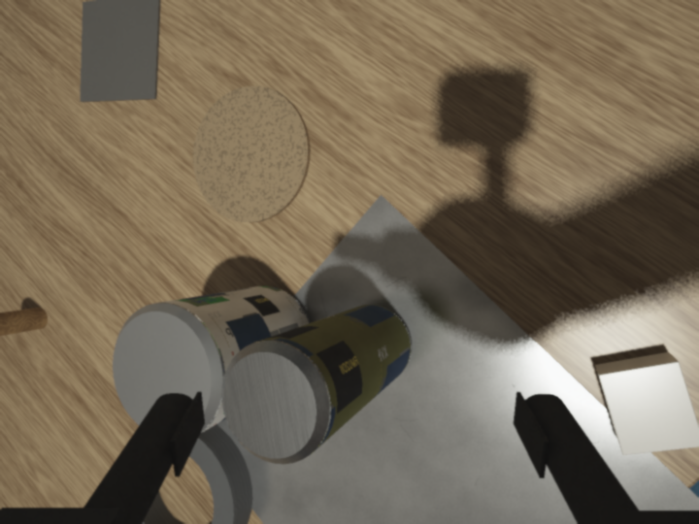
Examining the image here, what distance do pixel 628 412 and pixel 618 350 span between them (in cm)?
3.6

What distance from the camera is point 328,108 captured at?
1.108ft

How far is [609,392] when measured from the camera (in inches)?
10.20

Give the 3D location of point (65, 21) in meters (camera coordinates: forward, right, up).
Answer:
(0.426, -0.244, 0.206)

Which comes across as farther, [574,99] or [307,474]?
[307,474]

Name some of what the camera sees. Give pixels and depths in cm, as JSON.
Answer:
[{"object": "can", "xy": [312, 380], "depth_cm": 20.1}, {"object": "cylinder", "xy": [22, 320], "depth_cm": 42.9}, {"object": "tile", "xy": [119, 49], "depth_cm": 40.2}, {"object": "block", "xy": [649, 404], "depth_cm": 25.2}, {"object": "coaster", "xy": [251, 154], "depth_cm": 35.7}]

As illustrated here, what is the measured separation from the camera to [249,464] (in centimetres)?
37.3

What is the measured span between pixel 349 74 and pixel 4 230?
0.365 metres

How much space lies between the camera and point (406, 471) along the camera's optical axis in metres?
0.327

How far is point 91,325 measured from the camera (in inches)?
16.93

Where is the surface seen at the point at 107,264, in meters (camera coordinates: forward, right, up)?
(0.420, -0.205, -0.002)

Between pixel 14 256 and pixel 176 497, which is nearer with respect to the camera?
pixel 176 497

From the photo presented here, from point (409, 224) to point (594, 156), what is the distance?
11.3 cm

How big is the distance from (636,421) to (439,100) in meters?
0.211

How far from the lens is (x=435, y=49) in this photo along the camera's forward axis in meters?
0.309

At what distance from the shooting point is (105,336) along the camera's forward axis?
42.5 centimetres

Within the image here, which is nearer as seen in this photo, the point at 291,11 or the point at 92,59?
the point at 291,11

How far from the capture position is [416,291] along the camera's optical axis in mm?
319
